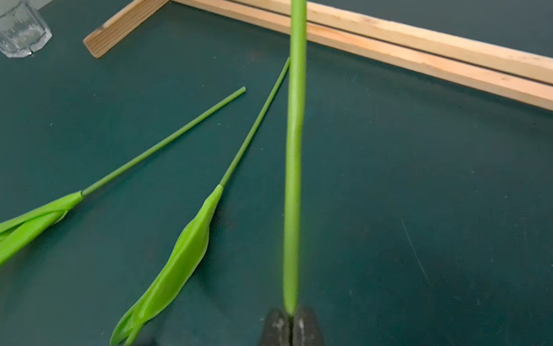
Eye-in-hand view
Roughly how far is pixel (334, 185) from pixel (339, 16) in the actual scene?
(A) 171 mm (B) 334 mm
A
Am I right that pixel (507, 154) is closer to the camera than pixel (55, 199), or not?
(A) Yes (B) No
A
How much further away from here is pixel (107, 29) than pixel (339, 16)?
(A) 214 mm (B) 87 mm (C) 136 mm
B
